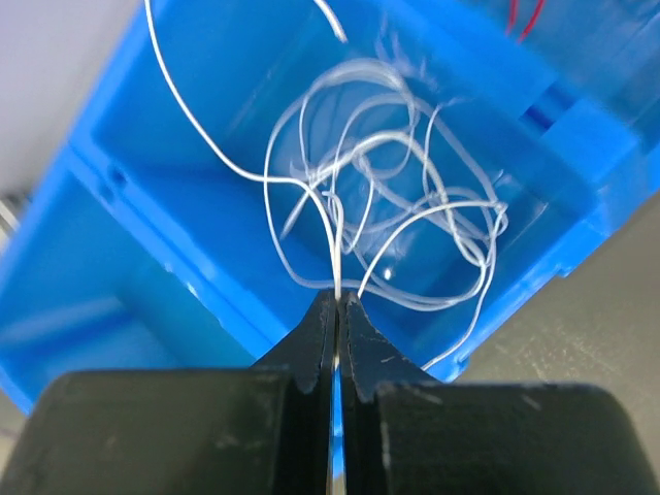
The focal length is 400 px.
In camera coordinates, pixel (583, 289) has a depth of 0.253 metres.
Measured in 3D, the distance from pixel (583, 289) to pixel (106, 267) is 0.324 metres.
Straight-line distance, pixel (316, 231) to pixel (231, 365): 0.133 metres.
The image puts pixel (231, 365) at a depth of 0.325 metres.
